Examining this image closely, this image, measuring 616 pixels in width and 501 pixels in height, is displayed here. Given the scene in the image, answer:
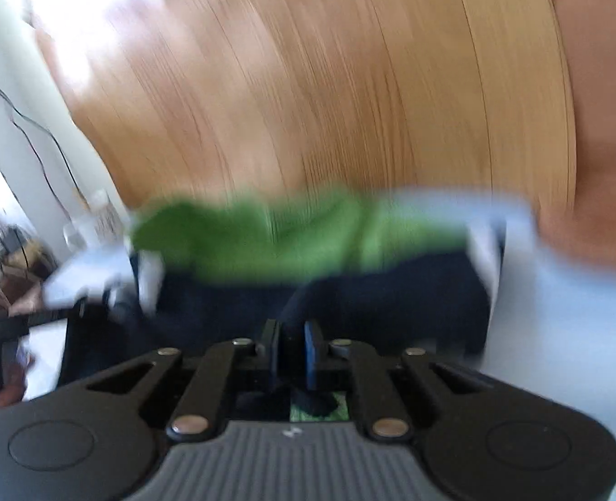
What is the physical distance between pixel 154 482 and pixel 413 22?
11.28 inches

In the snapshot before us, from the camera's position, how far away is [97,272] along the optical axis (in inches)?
18.22

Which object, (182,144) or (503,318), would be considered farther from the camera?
(182,144)

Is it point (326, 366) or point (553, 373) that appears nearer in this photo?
point (326, 366)

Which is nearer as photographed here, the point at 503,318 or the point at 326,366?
the point at 326,366

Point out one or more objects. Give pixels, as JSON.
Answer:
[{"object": "garment", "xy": [298, 237]}]

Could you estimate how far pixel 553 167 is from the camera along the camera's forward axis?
0.221m

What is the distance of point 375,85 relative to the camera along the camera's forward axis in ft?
0.831

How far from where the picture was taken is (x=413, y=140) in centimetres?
27.2

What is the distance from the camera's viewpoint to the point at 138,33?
28.1 cm

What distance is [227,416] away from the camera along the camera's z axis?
6.3cm

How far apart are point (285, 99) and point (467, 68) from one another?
0.165 metres

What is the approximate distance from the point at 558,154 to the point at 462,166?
0.292ft

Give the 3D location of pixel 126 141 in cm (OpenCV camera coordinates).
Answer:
(-25.2, -15.4, 40.7)

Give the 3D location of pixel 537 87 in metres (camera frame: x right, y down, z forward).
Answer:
(0.175, -0.124, 0.191)

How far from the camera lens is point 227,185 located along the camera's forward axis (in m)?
0.398

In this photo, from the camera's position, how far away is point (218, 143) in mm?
359

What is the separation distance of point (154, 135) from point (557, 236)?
1.524 ft
